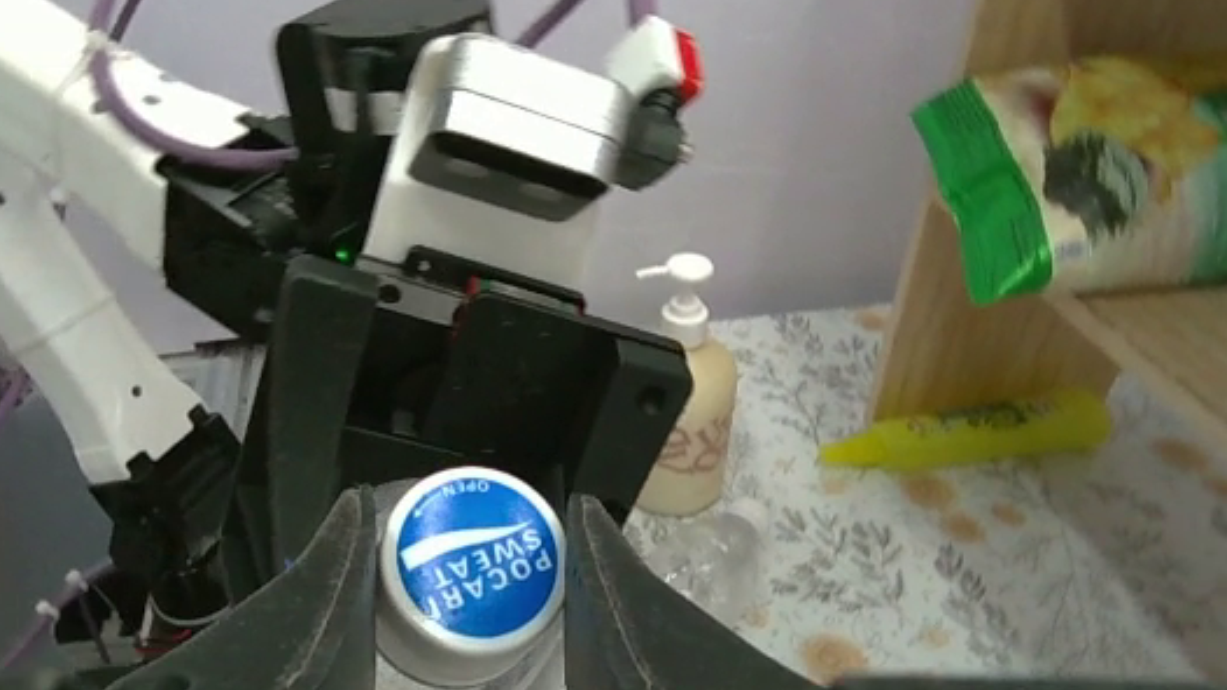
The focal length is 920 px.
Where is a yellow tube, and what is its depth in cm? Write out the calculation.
Pixel: (1067, 420)
Endpoints: (820, 451), (1108, 417)
Apparent size = sqrt((1108 - 820)^2 + (451 - 417)^2) = 290 px
True size: about 21.1 cm
Distance = focal length * true size / apparent size = 920 * 21.1 / 290 = 66.9 cm
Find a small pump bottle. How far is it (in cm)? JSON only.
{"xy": [684, 486], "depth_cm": 63.6}
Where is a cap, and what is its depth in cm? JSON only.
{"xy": [472, 539], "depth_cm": 12.1}
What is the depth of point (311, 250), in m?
0.32
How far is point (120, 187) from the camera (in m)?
0.35
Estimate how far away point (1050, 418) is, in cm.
67.2
